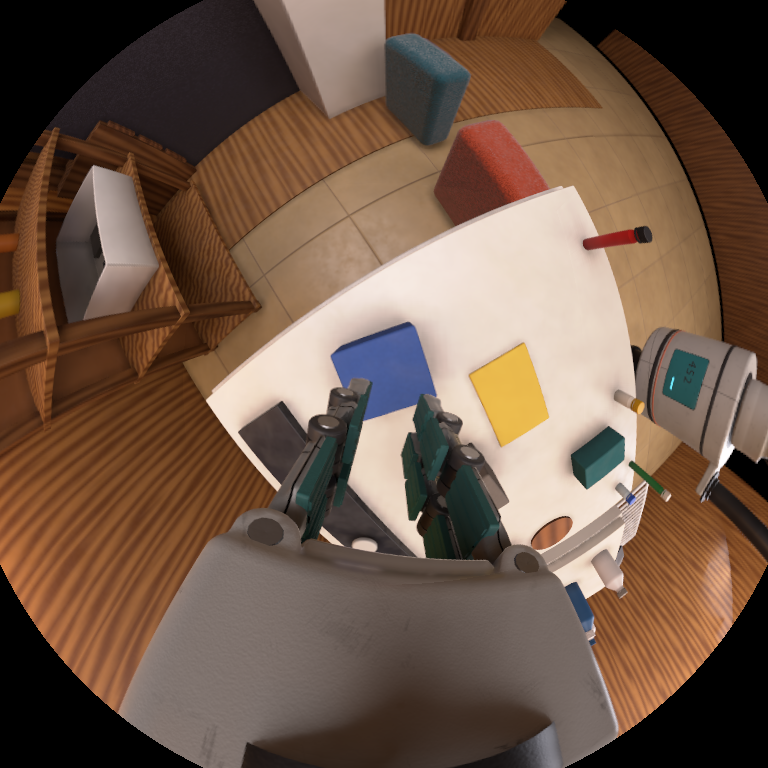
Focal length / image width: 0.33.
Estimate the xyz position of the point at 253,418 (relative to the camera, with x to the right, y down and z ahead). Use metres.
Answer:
(-0.193, 0.051, 0.341)

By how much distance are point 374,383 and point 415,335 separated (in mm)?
63

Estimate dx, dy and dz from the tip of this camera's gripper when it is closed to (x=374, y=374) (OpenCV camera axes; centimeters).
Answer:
(-1.1, -3.9, 11.0)

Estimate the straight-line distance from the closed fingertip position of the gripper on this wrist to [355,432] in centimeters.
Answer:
5.0

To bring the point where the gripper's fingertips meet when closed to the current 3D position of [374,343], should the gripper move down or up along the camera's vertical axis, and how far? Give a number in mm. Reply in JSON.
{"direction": "up", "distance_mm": 69}

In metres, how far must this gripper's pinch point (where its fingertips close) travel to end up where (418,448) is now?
0.020

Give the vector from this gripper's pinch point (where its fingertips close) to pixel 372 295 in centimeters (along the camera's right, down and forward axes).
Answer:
(-1.5, -13.4, 14.2)

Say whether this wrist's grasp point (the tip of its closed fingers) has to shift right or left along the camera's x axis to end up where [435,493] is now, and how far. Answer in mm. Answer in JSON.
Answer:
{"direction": "right", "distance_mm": 22}

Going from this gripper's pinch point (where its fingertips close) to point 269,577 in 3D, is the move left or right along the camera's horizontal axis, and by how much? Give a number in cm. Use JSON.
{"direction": "left", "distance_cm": 2.1}

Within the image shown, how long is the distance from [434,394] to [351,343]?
10.6 cm

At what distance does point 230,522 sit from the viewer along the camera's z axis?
40.41 inches

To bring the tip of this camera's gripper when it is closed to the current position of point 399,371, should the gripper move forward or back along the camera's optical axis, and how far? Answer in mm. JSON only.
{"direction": "forward", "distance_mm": 108}

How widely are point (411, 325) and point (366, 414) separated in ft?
0.339

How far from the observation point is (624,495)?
352mm

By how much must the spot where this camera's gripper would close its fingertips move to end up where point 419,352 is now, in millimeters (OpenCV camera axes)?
(33, -61, 102)

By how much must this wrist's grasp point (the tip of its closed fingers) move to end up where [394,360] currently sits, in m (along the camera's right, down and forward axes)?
(0.008, -0.053, 0.105)

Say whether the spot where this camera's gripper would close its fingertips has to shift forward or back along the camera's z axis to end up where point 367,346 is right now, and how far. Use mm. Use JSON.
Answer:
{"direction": "forward", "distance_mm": 101}

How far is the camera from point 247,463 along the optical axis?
138.8 cm

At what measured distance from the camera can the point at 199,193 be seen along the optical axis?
2.857 ft

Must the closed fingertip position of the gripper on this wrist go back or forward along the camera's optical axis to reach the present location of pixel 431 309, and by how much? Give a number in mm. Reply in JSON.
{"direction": "forward", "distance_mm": 146}
